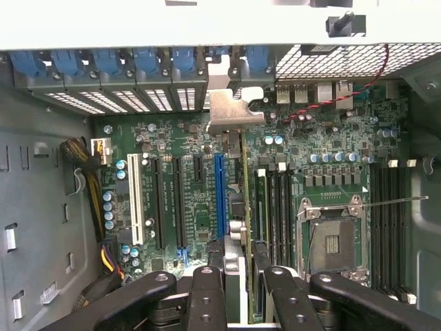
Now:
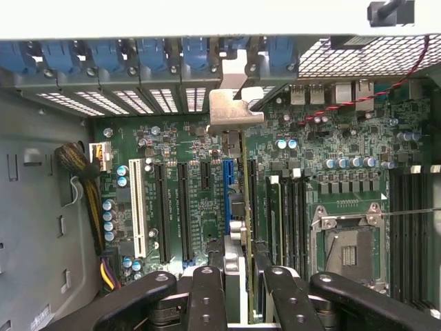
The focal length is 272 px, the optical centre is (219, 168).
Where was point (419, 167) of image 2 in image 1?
[396, 161]
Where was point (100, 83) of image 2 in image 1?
[102, 84]
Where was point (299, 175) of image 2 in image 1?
[284, 169]
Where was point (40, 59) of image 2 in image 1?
[50, 64]
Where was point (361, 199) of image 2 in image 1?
[344, 192]
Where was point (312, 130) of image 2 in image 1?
[297, 127]
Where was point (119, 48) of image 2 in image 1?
[118, 54]
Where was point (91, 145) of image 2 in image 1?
[92, 140]
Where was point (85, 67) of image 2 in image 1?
[88, 70]
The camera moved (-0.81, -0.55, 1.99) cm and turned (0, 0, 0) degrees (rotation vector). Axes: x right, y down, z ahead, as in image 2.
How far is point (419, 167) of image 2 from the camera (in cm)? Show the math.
Same point in image 1: (396, 161)
Lens distortion: small
Corrected for the turn = (396, 161) rotated by (0, 0, 0) degrees = (396, 161)
Shift in x = 396 − 419 = -23 px
Pixels from centre = 396 − 219 = 177 px
Depth = (focal length × move right − pixels from centre × move ahead) ÷ shift = (272 × (-0.81) − 177 × 1.99) ÷ (-23) = (-220.32 − 352.23) ÷ (-23) = -572.55 ÷ (-23) = 24.9 cm
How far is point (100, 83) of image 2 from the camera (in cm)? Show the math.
Same point in image 1: (102, 84)
Lens distortion: small
Corrected for the turn = (102, 84) rotated by (0, 0, 0) degrees = (102, 84)
Shift in x = 102 − 100 = 2 px, too small to triangulate
Depth ≈ 13.5 cm
